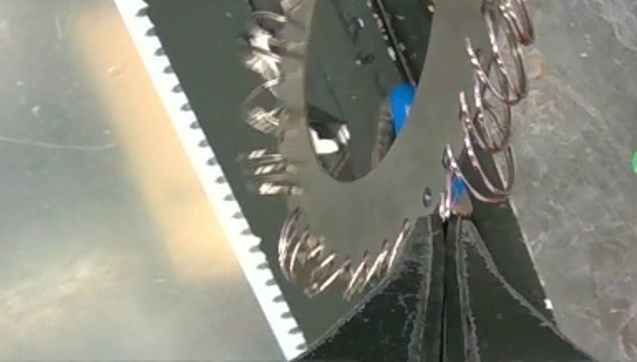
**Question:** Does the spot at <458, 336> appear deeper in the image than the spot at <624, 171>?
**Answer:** No.

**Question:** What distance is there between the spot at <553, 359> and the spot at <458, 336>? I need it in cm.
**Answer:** Around 1.4cm.

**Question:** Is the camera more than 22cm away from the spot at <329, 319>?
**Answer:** Yes.

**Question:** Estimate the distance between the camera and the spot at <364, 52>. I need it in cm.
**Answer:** Around 37.4cm.

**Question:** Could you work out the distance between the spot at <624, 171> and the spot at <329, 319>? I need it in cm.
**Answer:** Around 18.6cm.

